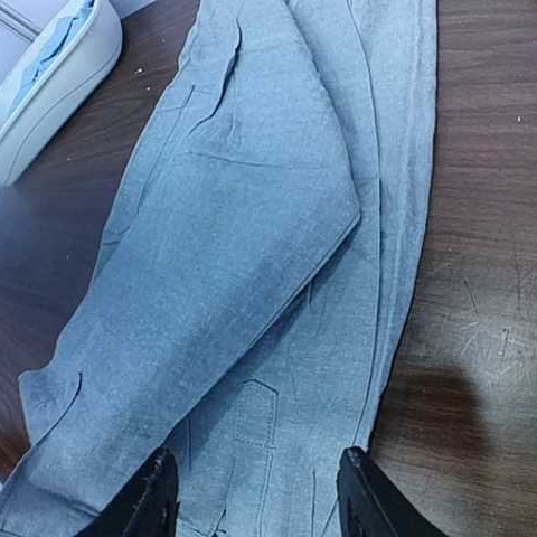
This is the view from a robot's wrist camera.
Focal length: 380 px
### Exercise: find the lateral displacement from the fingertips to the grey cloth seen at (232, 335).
Left: 12 millimetres.

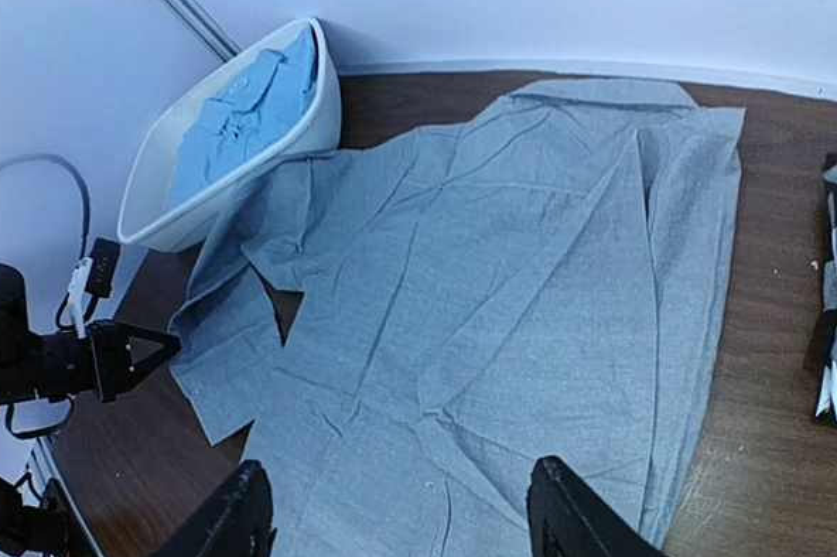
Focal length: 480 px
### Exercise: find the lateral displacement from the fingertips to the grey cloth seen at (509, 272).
Right: 84 millimetres.

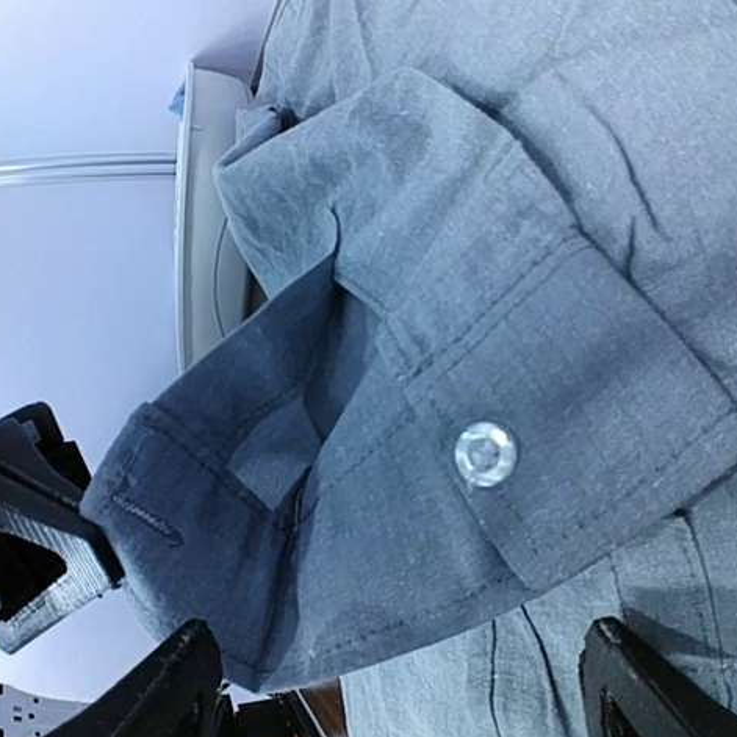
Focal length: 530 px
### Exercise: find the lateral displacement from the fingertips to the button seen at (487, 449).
Right: 16 millimetres.

